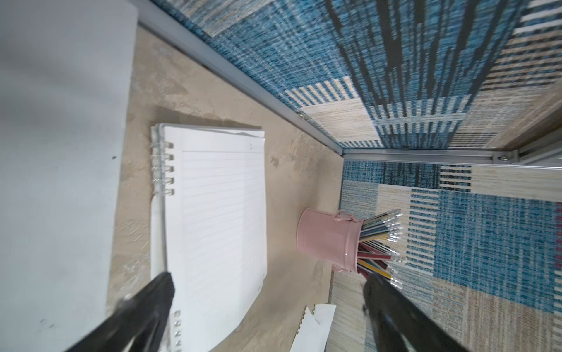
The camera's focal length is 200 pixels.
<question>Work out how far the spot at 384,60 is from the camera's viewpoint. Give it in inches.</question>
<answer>8.9 in</answer>
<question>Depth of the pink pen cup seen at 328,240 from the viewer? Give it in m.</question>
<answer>0.357 m</answer>
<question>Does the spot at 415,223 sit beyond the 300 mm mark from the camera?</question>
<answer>yes</answer>
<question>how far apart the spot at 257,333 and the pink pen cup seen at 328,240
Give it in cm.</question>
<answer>18.0 cm</answer>
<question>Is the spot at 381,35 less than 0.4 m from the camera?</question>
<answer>yes</answer>
